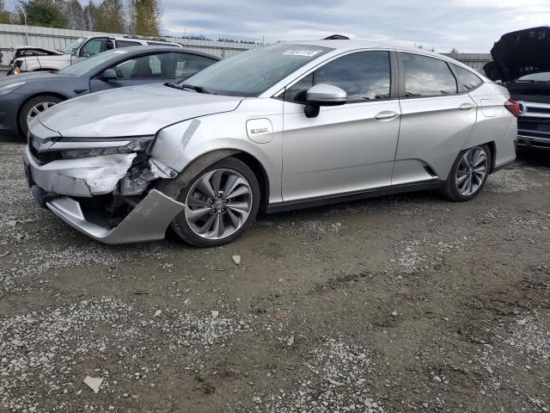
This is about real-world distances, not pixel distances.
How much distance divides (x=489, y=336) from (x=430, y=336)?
356mm

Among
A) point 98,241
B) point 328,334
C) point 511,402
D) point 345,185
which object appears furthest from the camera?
point 345,185

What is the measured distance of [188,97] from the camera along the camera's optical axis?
3758 mm

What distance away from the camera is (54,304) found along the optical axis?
279 cm

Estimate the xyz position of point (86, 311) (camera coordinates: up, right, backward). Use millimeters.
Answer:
(-615, -1103, -2736)

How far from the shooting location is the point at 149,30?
122 ft

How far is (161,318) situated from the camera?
2725 mm

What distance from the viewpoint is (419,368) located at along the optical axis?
2.45 meters

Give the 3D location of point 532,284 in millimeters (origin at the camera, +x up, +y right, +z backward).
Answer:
(-573, 1898, -3451)

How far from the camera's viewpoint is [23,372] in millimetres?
2221

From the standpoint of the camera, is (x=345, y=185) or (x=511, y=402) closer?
(x=511, y=402)

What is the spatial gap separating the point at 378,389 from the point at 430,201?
10.8 ft

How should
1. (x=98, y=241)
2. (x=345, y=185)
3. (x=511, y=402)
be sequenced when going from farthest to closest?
(x=345, y=185) → (x=98, y=241) → (x=511, y=402)

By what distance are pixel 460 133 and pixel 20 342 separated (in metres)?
4.26

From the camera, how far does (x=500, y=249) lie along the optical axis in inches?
160

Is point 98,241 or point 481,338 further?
point 98,241

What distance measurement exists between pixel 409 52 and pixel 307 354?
3.29 metres

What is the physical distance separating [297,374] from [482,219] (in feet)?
10.5

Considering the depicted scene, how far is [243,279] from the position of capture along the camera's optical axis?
322 cm

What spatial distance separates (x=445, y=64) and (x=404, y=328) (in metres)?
3.22

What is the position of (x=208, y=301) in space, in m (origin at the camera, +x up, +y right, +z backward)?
(-0.59, -0.42, -2.92)

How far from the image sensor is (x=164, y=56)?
7.45m

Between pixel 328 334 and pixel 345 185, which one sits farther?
pixel 345 185
